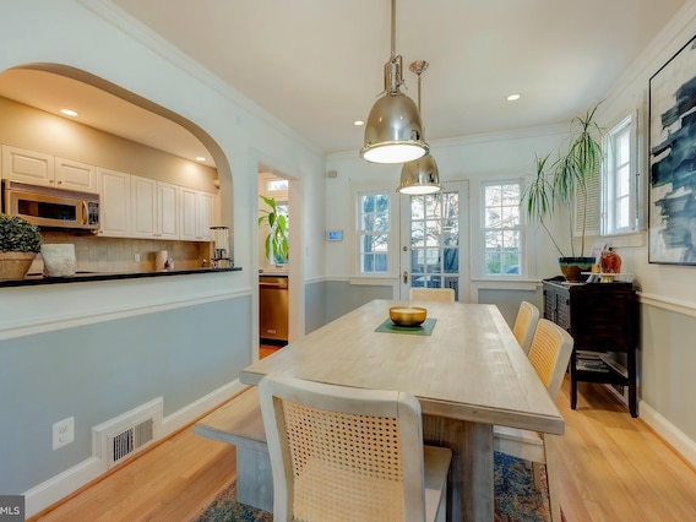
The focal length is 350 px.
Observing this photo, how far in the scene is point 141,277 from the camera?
2062 millimetres

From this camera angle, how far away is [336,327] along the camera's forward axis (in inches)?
77.1

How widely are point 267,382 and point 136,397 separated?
1702 mm

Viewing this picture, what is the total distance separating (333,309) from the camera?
4.70 metres

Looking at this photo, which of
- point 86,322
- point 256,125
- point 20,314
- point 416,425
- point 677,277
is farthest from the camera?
point 256,125

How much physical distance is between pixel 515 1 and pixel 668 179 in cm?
142

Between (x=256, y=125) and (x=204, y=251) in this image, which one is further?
(x=204, y=251)

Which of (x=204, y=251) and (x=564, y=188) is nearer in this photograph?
(x=564, y=188)

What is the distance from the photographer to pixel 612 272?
2.83 metres

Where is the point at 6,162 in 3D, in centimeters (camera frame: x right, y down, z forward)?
(-302, -87, 292)

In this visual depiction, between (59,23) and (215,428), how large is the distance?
2.06 metres

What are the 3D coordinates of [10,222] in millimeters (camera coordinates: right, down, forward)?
(-1469, -167, 1435)

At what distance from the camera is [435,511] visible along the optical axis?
97 centimetres

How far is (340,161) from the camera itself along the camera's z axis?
466cm

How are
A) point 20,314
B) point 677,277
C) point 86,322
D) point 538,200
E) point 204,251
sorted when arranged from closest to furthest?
1. point 20,314
2. point 86,322
3. point 677,277
4. point 538,200
5. point 204,251

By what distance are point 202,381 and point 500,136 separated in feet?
12.9

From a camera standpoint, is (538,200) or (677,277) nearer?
(677,277)

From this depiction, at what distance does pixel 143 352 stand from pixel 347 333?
51.3 inches

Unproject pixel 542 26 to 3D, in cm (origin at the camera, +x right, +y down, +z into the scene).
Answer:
(116, -141, 215)

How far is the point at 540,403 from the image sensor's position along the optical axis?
101 cm

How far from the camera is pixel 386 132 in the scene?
160 centimetres

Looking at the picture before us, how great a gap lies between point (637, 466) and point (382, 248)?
10.0 feet

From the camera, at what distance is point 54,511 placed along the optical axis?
5.12 feet
